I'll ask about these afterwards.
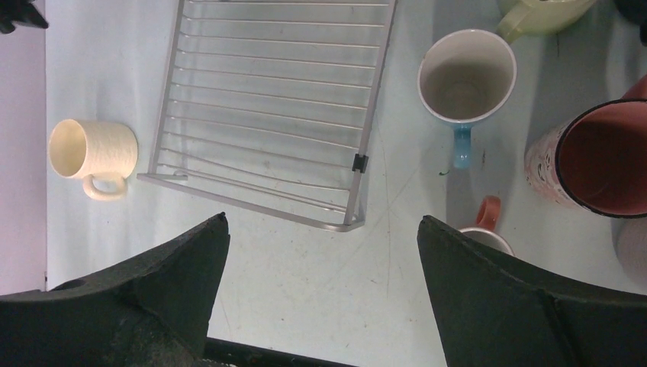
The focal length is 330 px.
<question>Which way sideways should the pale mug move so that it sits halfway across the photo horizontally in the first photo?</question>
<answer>left</answer>
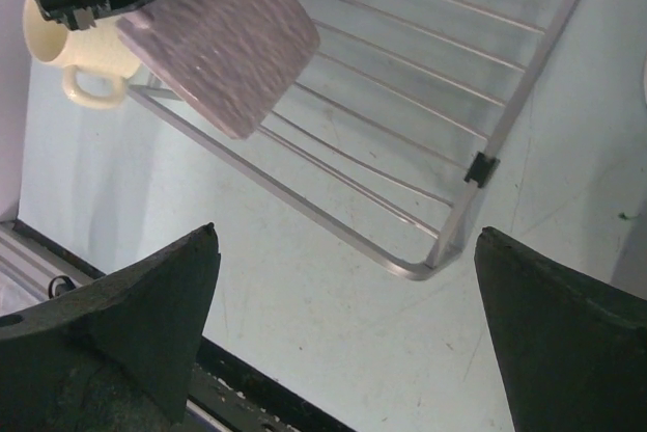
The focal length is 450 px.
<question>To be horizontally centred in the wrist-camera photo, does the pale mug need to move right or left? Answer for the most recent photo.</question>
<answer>right</answer>
